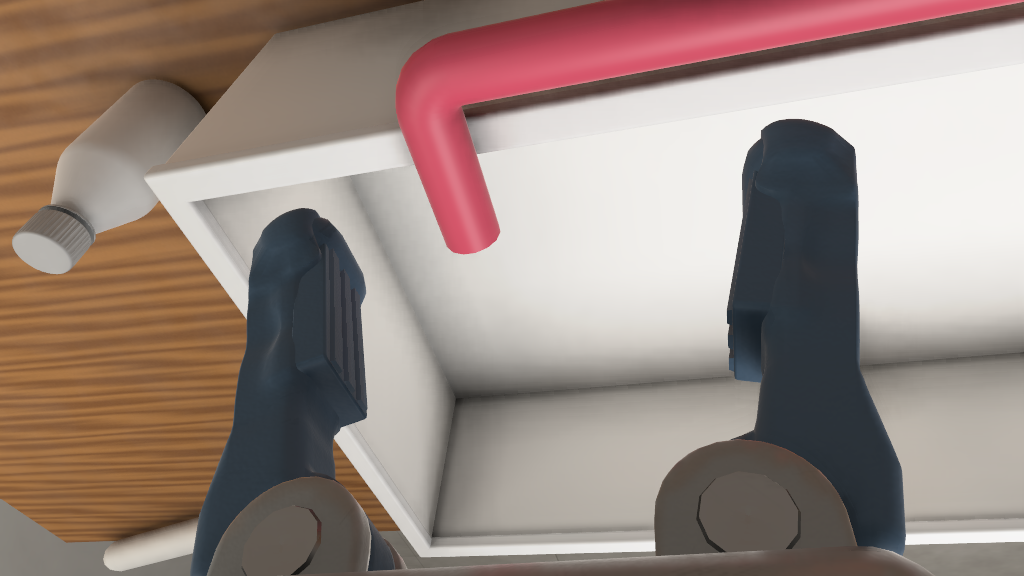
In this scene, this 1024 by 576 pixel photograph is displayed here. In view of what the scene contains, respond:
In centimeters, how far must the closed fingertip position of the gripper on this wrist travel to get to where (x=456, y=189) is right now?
8.7

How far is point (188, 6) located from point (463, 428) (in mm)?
319

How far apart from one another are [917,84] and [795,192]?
274 mm

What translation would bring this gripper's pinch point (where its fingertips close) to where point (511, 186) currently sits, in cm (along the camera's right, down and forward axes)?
(-0.5, -4.3, 24.4)

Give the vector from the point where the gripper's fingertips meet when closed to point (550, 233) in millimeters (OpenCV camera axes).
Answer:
(18, -19, 265)

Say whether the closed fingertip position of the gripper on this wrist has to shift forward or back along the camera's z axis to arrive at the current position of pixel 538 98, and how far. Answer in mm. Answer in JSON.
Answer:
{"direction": "forward", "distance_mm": 79}

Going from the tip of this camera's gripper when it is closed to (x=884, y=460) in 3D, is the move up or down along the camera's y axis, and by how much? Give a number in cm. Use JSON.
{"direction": "down", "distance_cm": 3.1}

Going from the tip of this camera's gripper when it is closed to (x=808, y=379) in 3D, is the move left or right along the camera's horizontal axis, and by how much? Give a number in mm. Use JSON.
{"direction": "right", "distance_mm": 29}

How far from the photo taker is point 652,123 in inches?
7.85

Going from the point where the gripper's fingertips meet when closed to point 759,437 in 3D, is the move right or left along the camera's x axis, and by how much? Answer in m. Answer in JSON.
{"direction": "right", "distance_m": 0.023}

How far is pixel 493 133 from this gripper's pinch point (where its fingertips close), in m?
0.091

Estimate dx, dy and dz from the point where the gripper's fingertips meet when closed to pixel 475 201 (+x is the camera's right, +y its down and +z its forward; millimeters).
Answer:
(-16, -14, 88)

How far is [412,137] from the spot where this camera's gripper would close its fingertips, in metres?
0.085

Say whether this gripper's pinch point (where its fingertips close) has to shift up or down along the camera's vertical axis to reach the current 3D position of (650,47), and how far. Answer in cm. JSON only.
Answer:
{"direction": "up", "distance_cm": 4.8}

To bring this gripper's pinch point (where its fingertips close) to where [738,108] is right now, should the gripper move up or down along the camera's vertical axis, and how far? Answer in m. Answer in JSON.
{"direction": "up", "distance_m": 0.040}

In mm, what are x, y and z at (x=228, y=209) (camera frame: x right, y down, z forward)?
(-114, -31, 260)

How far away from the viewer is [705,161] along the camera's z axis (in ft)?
1.134

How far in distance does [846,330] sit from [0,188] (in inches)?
19.48

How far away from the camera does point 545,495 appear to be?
1.410 ft

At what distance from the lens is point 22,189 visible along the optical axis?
1.337 ft
